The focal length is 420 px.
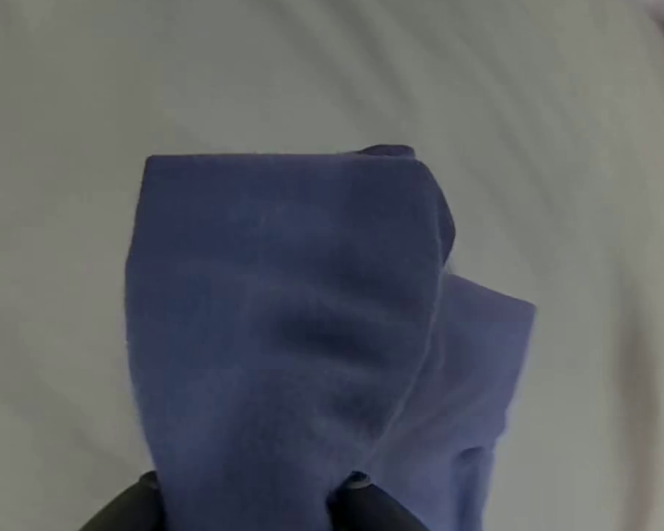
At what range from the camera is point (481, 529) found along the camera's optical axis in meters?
0.208

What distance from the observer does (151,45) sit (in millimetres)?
190

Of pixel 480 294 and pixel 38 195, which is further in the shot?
pixel 480 294

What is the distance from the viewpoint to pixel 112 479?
139mm

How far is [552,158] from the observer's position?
0.312 metres

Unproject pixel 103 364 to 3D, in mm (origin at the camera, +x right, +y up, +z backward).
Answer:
(-91, -40, -149)

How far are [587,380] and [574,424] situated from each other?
0.035m

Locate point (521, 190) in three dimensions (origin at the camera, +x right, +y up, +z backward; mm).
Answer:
(136, 53, -281)

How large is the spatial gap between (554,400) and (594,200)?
0.596 feet

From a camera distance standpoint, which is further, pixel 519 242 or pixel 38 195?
pixel 519 242

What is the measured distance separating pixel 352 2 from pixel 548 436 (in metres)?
0.321

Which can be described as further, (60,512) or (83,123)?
(83,123)

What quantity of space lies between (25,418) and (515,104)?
0.377m

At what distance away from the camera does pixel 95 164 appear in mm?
165

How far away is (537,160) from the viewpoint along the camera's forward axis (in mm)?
300

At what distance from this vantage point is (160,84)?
0.187m

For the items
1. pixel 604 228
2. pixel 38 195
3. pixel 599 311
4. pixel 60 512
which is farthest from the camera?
pixel 604 228

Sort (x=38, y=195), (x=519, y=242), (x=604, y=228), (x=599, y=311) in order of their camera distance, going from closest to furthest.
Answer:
(x=38, y=195), (x=519, y=242), (x=599, y=311), (x=604, y=228)

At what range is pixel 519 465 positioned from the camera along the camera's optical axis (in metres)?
0.229

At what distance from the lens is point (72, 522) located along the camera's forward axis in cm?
12.6

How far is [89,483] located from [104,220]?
0.371 ft

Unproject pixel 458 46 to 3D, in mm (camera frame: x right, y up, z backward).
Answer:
(105, 170, -296)

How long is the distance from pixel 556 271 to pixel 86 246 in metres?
0.293
